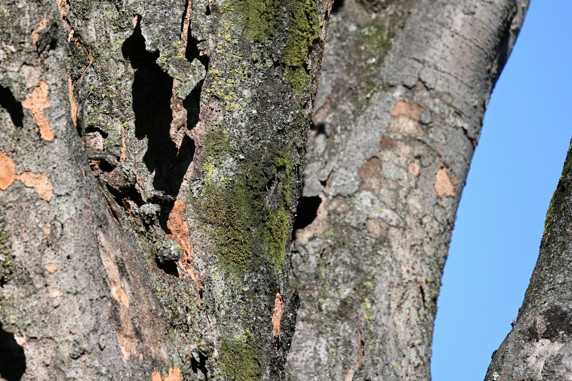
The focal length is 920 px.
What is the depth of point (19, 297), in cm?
68.4
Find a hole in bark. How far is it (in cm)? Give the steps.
Pixel: (156, 116)
Opposite edges: (138, 20), (175, 195)
Apparent span = √((175 - 138)² + (195 - 20)²) = 179 px
True span ≈ 16.5 cm
Distance = focal length · true span / apparent span = 920 · 16.5 / 179 = 84.8 cm
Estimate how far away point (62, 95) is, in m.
0.726
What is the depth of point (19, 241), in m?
0.691
